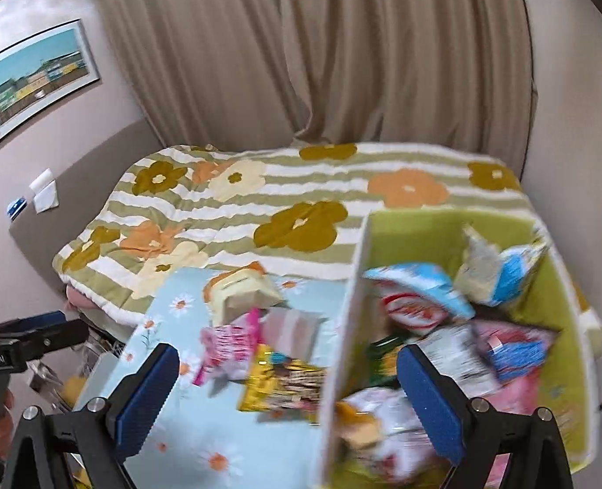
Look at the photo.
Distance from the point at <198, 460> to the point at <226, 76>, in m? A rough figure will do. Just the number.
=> 1.62
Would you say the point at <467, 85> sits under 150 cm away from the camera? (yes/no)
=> Yes.
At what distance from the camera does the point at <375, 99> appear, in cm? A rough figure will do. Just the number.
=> 120
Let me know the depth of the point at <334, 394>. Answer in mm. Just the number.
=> 179
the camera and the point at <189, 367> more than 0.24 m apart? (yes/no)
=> Yes.
